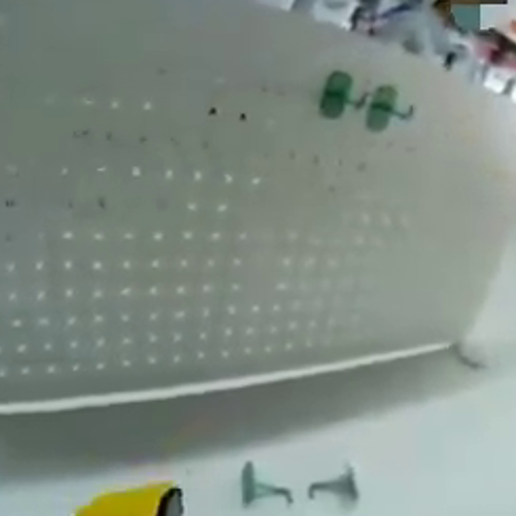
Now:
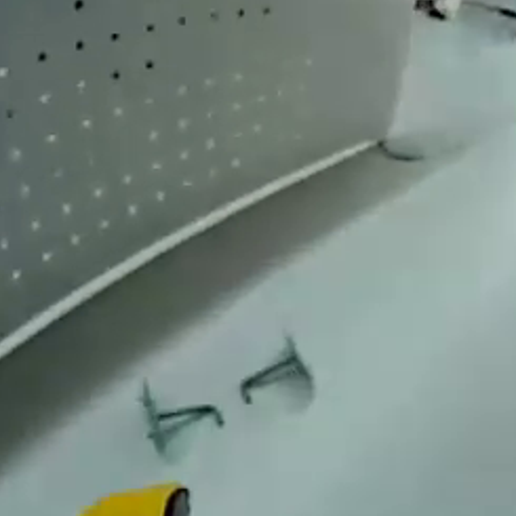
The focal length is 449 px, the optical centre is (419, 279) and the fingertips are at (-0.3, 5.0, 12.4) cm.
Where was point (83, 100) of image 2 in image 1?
[240, 246]
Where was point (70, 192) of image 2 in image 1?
[213, 306]
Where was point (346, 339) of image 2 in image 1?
[389, 481]
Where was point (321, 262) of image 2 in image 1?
[386, 425]
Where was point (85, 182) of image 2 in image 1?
[224, 301]
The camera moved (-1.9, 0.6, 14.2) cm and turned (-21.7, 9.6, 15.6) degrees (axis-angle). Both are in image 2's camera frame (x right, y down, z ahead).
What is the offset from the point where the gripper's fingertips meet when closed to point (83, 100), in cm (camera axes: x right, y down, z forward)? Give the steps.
Match in image 1: (240, 246)
Lens distortion: too large to triangulate
Depth by eye ≈ 20.0 cm
Right of the camera ≈ -20.5 cm
Down from the camera ≈ -11.0 cm
From the fingertips = (right, down, depth) − fingertips = (-20.5, -11.0, 20.0) − (-0.3, 5.0, 12.4) = (-20.2, -16.0, 7.6) cm
If I closed now, would that point be between the fingertips? no
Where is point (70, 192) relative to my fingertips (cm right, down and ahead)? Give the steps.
Match in image 1: (213, 306)
Lens distortion: too large to triangulate
Depth by eye ≈ 22.3 cm
Right of the camera ≈ -22.7 cm
Down from the camera ≈ -5.7 cm
From the fingertips = (right, down, depth) − fingertips = (-22.7, -5.7, 22.3) − (-0.3, 5.0, 12.4) = (-22.4, -10.7, 9.9) cm
If I closed now, would that point be between the fingertips? no
